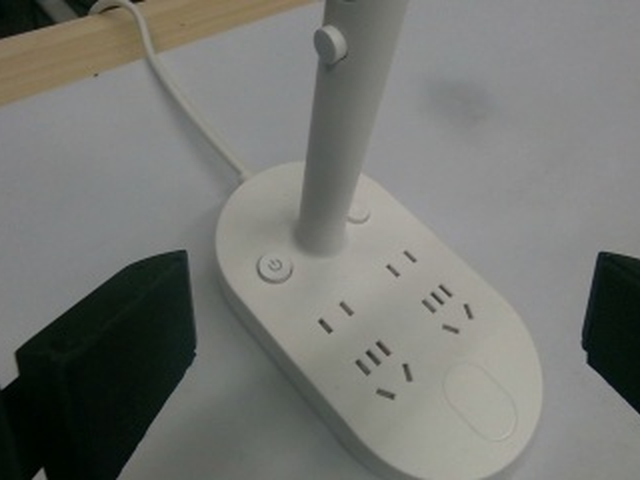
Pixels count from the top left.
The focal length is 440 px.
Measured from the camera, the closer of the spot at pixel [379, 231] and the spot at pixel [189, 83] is the spot at pixel [379, 231].
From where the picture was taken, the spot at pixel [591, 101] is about 0.347 m away.
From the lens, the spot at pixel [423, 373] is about 0.185 m away.
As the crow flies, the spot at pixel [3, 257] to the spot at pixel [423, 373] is 0.214 m.
